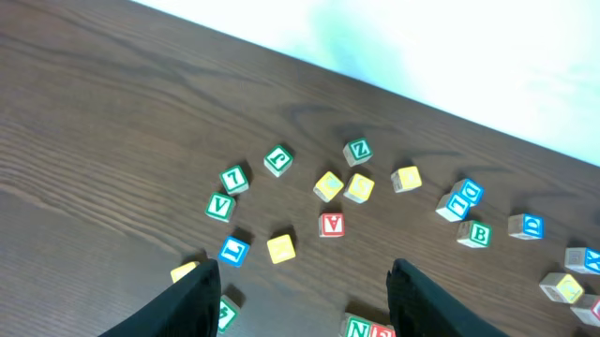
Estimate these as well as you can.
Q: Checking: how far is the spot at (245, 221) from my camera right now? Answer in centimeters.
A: 42.8cm
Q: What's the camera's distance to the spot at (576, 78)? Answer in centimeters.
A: 37.8cm
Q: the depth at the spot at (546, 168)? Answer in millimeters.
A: 503mm
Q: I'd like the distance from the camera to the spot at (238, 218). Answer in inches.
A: 16.9in
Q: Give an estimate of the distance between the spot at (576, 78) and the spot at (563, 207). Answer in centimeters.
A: 22.1cm
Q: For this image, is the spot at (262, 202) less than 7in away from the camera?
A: no
